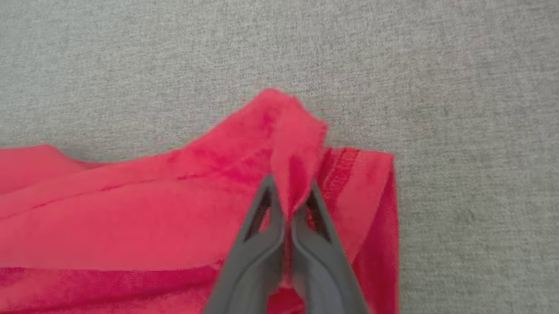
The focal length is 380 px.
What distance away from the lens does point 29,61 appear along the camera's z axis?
220 mm

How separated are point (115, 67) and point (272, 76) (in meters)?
0.09

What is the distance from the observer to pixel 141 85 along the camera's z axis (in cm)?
18.4

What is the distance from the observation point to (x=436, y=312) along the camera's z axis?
0.12 m

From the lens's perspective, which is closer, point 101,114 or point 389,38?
point 389,38

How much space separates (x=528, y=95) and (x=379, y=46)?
5.7 cm

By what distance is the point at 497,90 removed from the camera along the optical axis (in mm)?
131

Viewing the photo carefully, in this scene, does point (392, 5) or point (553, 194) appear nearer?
point (553, 194)

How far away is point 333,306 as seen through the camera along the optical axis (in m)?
0.07

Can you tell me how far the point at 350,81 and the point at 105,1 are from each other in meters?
0.16

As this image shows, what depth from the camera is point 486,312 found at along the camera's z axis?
0.392 feet

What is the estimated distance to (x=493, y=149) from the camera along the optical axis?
0.13 metres

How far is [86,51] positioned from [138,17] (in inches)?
1.37

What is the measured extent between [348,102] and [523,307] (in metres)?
0.09

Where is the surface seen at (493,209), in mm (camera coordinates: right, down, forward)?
(72, 18, 124)

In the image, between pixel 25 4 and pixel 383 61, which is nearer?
pixel 383 61

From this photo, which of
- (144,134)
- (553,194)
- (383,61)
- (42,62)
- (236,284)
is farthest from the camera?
(42,62)

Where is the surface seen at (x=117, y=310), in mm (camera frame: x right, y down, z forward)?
(-62, 59, 149)

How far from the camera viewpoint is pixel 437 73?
139 mm

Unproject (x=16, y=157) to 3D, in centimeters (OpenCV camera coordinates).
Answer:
(-12.6, 0.0, 18.3)

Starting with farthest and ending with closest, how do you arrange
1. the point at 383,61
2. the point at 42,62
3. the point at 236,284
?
the point at 42,62 → the point at 383,61 → the point at 236,284

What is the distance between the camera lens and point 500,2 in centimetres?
13.9

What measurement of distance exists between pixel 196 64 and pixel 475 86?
0.12 metres
